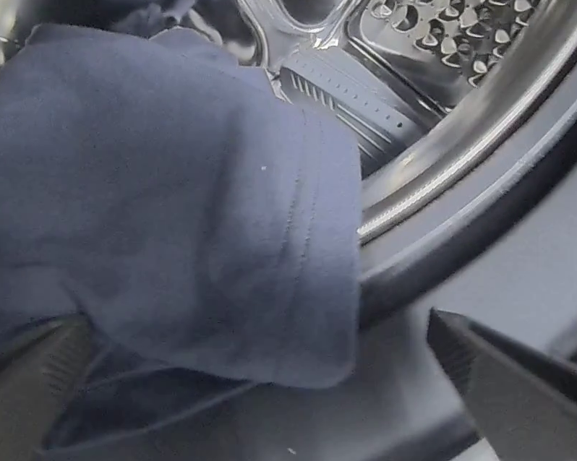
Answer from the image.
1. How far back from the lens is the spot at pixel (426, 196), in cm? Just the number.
13.5
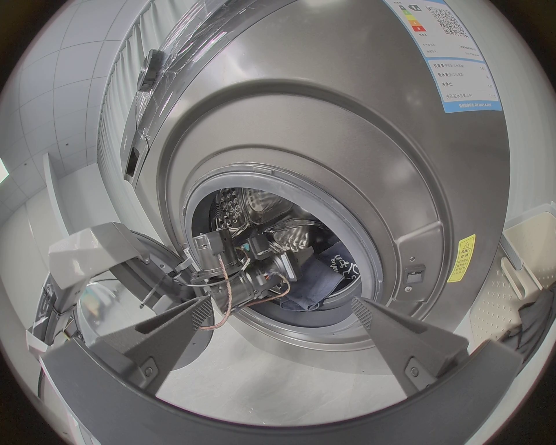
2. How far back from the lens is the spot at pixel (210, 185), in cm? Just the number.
16.3
